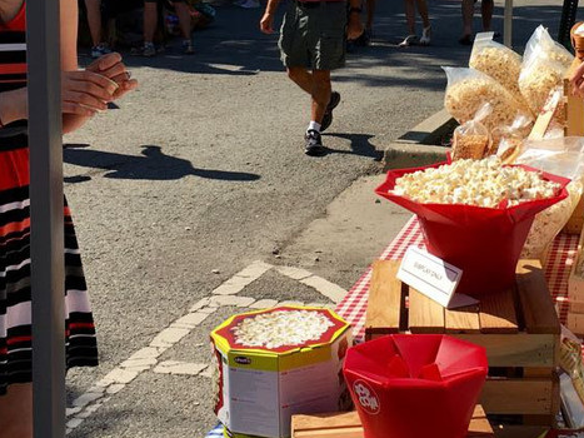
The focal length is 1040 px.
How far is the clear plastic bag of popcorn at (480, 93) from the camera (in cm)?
342.4
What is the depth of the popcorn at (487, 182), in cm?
190.0
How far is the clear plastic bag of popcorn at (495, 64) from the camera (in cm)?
361.5
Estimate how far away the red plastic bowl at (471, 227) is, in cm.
177.1
